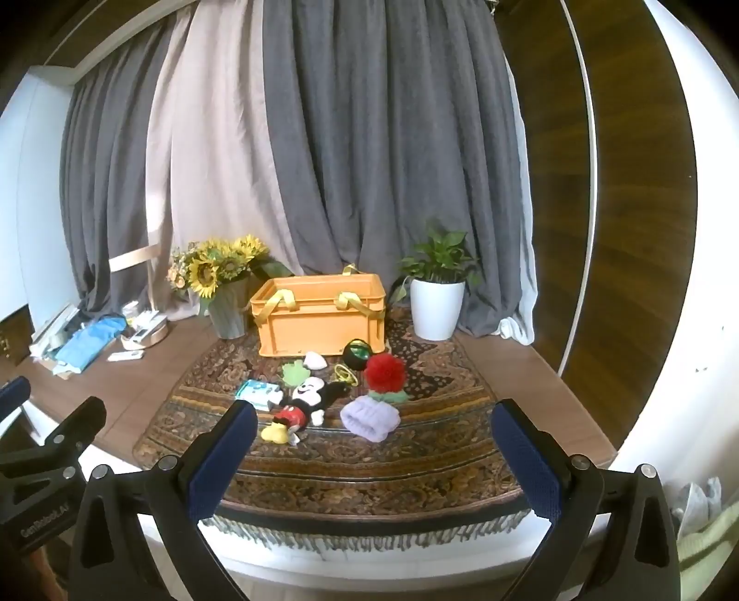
The point at x=282, y=451 appears at a camera distance of 15 inches.
The point at x=309, y=304 appears at a camera distance of 23 inches.
The point at x=299, y=272 appears at a camera distance of 35 inches.
The point at x=402, y=195 appears at a camera distance of 30 inches.
The point at x=492, y=101 appears at a camera distance of 20 inches.
The point at x=548, y=268 appears at a camera distance of 23 inches.
The distance between the camera and the point at x=248, y=441 comes out to 4 inches.
The direct distance between the point at x=402, y=195 and the point at x=299, y=272 works out to 16 inches.
